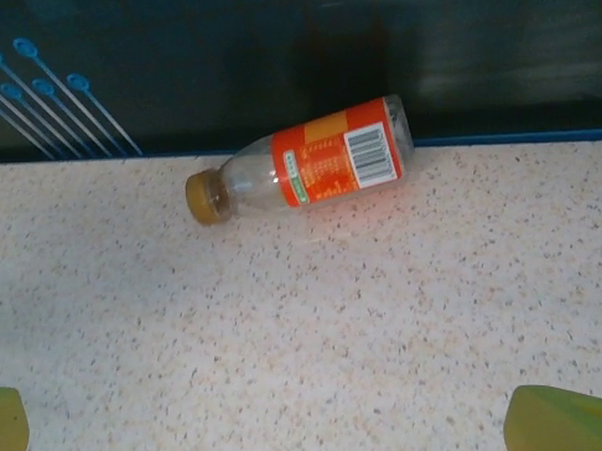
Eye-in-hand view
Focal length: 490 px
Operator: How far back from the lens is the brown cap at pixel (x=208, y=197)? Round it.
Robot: 34 cm
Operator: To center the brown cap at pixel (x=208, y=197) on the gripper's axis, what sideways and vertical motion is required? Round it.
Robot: left 4 cm, then down 6 cm
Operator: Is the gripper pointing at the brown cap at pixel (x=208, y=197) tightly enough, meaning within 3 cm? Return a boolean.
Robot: false
